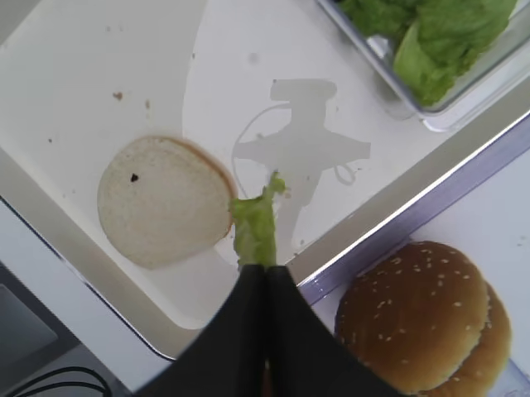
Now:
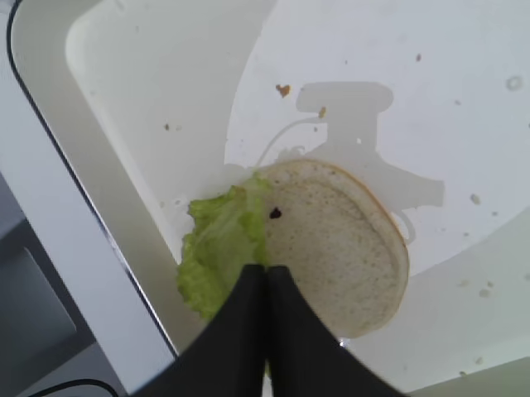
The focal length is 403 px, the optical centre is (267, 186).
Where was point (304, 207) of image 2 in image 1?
[151, 168]
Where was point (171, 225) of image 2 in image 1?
[74, 208]
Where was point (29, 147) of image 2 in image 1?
out of view
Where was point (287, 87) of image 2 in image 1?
[120, 93]
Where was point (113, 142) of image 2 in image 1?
[17, 161]
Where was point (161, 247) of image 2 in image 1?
[71, 226]
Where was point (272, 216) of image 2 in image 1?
[132, 180]
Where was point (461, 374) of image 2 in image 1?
[292, 252]
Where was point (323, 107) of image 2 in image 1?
[147, 100]
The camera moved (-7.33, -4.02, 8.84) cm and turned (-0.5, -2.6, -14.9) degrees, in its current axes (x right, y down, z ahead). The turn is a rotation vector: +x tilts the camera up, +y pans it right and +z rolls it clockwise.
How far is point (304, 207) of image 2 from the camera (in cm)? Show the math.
Match in image 1: (151, 168)
Lens distortion: small
Without the rotation = (151, 168) rotated by (0.5, 2.6, 14.9) degrees = (179, 138)
Shift in x = 179 - 304 = -125 px
Pixels from centre = 179 - 267 = -88 px
Depth = (focal length × move right - pixels from centre × move ahead) / shift = (403 × (-7.33) - (-88) × 8.84) / (-125) = (-2953.99 - (-777.92)) / (-125) = -2176.07 / (-125) = 17.4 cm
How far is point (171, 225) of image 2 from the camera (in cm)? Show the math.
Match in image 1: (74, 208)
Lens distortion: small
Without the rotation = (74, 208) rotated by (0.5, 2.6, 14.9) degrees = (97, 157)
Shift in x = 97 - 171 = -74 px
Pixels from centre = 97 - 267 = -170 px
Depth = (focal length × move right - pixels from centre × move ahead) / shift = (403 × (-7.33) - (-170) × 8.84) / (-74) = (-2953.99 - (-1502.8)) / (-74) = -1451.19 / (-74) = 19.6 cm
